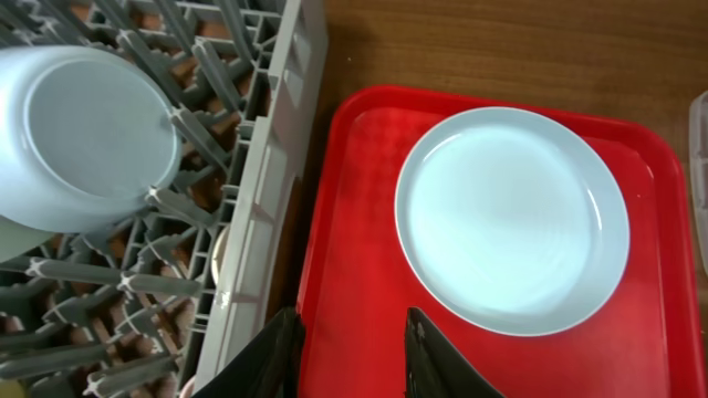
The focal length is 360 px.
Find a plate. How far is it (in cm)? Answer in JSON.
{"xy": [512, 221], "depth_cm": 29.8}
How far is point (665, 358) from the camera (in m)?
0.27
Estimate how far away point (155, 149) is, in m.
0.23
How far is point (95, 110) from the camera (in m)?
0.20
